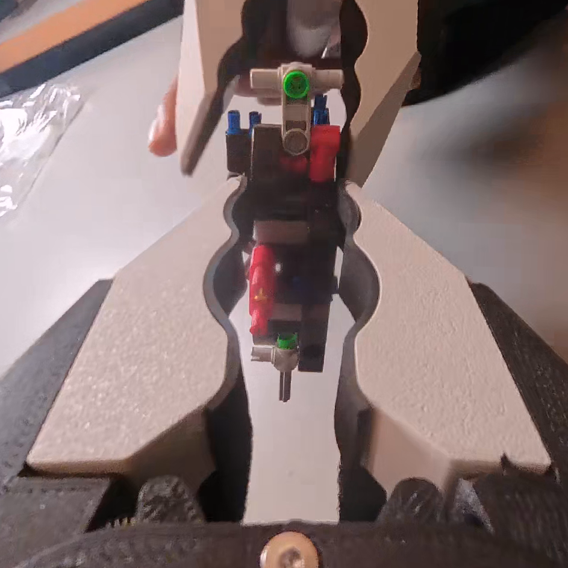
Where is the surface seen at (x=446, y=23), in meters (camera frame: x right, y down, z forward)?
(0.115, -0.186, 0.322)

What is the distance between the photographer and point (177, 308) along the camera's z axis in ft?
0.294

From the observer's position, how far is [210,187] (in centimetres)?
36.3

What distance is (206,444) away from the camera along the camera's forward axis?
73 mm

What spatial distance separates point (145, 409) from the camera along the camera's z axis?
73 mm

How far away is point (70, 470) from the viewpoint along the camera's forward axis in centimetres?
6.6

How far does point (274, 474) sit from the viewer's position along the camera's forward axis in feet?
0.717

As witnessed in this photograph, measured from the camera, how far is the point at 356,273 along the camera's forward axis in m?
0.102

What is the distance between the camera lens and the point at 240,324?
0.838ft

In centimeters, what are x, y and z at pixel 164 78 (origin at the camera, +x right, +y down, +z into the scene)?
(-13.0, -22.8, 51.1)

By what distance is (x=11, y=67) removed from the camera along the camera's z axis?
26.08 inches

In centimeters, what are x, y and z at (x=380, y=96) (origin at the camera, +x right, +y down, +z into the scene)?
(3.2, -6.3, 15.5)
